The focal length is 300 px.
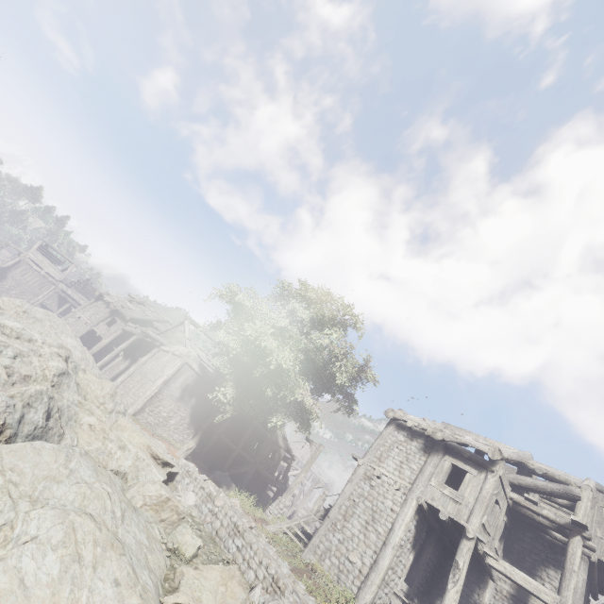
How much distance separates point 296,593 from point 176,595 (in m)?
4.15

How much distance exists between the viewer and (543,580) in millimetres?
12641

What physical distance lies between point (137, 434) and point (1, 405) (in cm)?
413

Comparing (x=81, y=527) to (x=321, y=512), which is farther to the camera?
(x=321, y=512)

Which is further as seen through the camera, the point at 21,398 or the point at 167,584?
the point at 21,398

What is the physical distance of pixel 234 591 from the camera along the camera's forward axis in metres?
5.59

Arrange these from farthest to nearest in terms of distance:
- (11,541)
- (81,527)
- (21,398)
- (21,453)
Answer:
(21,398)
(21,453)
(81,527)
(11,541)

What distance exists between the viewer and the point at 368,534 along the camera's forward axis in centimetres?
1241

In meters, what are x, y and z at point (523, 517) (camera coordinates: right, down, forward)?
(10.36, 10.09, 14.13)

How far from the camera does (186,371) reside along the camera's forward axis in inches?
886

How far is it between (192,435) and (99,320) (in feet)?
55.9

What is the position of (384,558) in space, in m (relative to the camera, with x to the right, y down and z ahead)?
(3.14, 9.75, 11.49)

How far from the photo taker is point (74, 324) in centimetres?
3064

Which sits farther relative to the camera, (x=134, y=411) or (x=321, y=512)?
(x=134, y=411)

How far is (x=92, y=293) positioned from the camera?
49.4 m

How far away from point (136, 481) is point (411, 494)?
10782 mm

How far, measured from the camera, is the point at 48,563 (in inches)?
159

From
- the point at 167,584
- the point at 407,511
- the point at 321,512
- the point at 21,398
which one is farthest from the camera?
the point at 321,512

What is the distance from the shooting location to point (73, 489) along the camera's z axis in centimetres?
554

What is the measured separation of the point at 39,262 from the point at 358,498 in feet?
157

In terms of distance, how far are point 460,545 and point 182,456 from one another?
1420cm

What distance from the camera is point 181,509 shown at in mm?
7395

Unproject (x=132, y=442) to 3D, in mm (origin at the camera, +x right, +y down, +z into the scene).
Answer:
(-5206, 4307, 9281)
